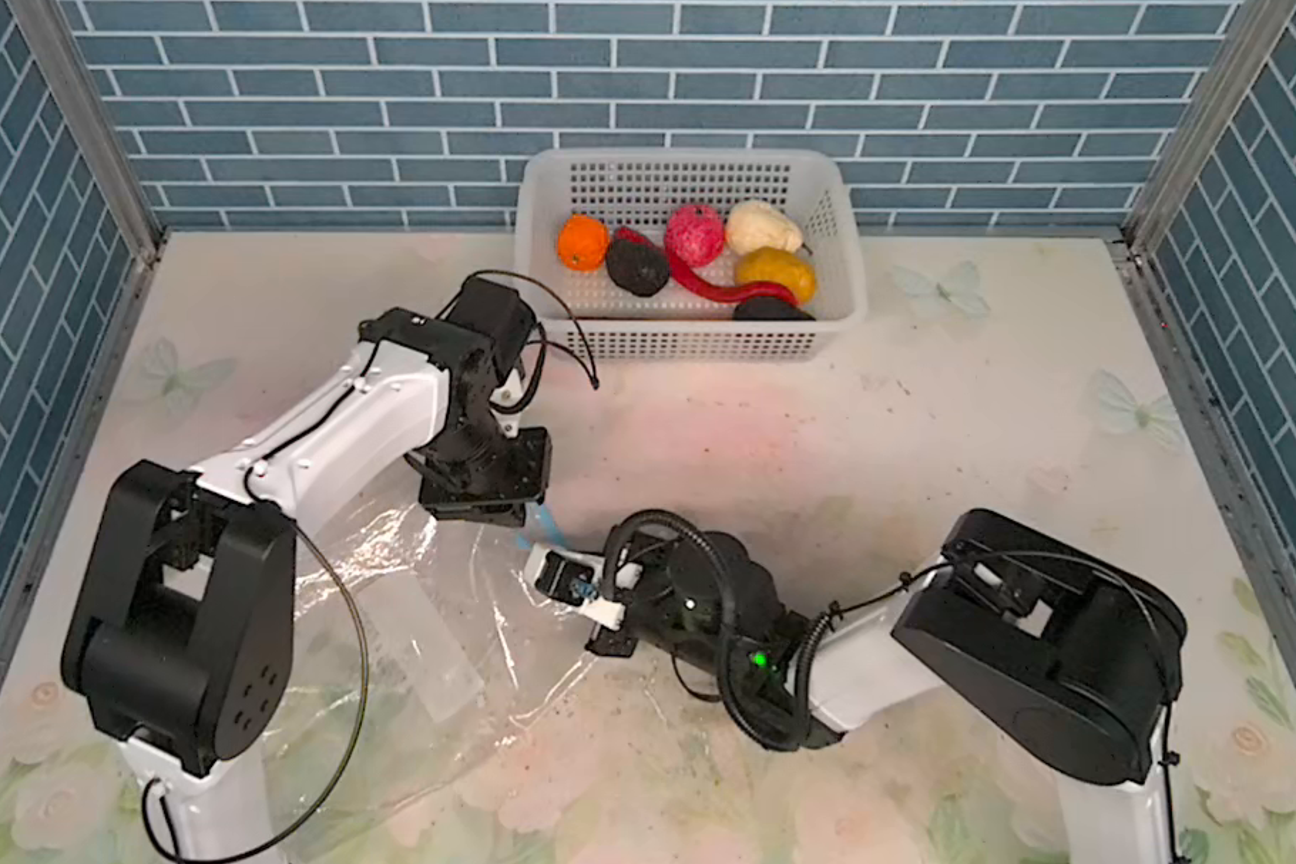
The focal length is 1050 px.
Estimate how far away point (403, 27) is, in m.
1.065
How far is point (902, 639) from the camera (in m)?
0.559
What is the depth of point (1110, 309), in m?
1.196
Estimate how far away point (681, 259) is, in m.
1.177
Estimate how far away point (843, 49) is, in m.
1.078
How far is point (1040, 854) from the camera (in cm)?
81.4
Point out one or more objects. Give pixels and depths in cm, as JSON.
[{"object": "pink toy fruit", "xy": [695, 232], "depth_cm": 115.8}, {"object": "orange toy fruit", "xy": [581, 242], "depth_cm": 116.0}, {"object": "clear zip top bag", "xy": [433, 642], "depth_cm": 91.0}, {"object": "white plastic mesh basket", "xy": [581, 313], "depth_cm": 116.3}, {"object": "cream toy food", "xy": [752, 225], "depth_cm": 116.3}, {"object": "red toy chili pepper", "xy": [722, 293], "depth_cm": 114.9}]
